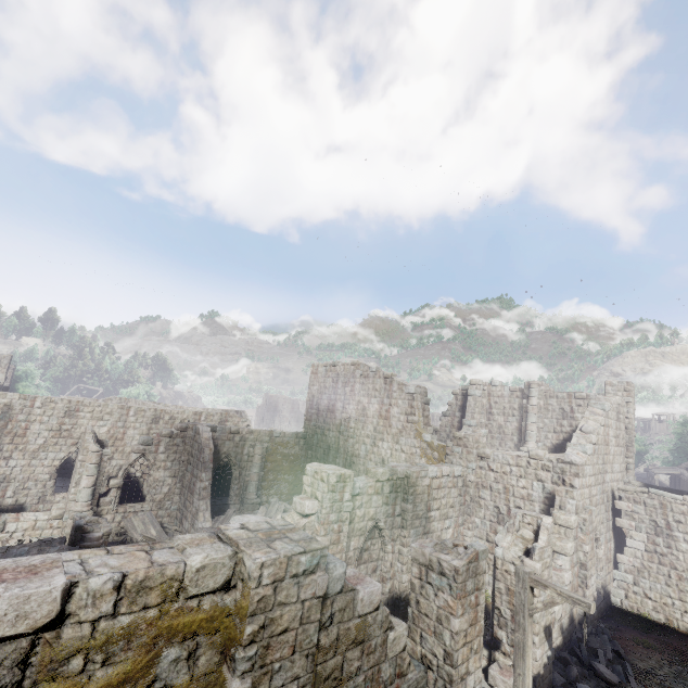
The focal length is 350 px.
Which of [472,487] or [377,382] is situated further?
[377,382]

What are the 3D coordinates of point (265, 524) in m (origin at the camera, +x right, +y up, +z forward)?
(-1.33, -3.09, 5.87)

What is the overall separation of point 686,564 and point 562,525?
7.46 meters

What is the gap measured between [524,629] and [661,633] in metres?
13.6

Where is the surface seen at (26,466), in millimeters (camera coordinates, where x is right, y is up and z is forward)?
(-18397, -7185, 20080)

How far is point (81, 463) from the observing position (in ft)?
61.3

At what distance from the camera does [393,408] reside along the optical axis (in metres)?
23.4

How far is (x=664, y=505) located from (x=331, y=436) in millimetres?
19585

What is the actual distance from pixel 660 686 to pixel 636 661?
129 centimetres

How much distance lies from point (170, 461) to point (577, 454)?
22.6 meters

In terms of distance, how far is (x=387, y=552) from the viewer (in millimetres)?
14003

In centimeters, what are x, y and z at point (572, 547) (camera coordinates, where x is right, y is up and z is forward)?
(900, -808, 1368)

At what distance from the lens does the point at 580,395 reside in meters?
23.5

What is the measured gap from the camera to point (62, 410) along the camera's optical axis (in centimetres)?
2137

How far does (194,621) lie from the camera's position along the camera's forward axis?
4297 mm

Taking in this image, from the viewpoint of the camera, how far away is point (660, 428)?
76949 millimetres

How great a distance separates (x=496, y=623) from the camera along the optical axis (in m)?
11.1

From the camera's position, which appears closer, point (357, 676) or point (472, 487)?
point (357, 676)

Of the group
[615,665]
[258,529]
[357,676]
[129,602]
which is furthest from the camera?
[615,665]

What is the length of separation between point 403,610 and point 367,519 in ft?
13.6

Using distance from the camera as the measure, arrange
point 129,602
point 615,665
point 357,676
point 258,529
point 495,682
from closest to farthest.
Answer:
point 129,602 < point 258,529 < point 357,676 < point 495,682 < point 615,665

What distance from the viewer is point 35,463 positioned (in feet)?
66.7

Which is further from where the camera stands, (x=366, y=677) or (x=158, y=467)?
(x=158, y=467)
